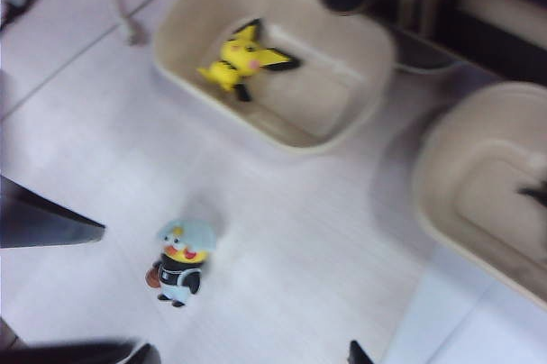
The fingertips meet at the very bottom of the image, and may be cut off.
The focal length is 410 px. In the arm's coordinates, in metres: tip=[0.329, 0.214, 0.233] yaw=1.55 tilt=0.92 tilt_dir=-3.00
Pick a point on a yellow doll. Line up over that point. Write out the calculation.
Yellow doll: pixel (241, 62)
Where the gripper would land: (343, 346)
Gap right in the image ≈ -0.080 m
Gap up in the image ≈ 0.222 m
Image right, in the arm's axes = (cos(yaw), sin(yaw)) = (cos(1.55), sin(1.55)) = (0.021, 1.000)
Image up, in the arm's axes = (-sin(yaw), cos(yaw)) = (-1.000, 0.021)
Move = gap right × image right + gap up × image up = -0.080 × (0.021, 1.000) + 0.222 × (-1.000, 0.021) = (-0.224, -0.075) m
New position = tip + move = (0.329, 0.214) + (-0.224, -0.075) = (0.105, 0.139) m
Distance to move = √((-0.224)² + (-0.075)²) = 0.236 m
Lined up already (within 0.02 m)? 0.236 ≥ 0.02, so no
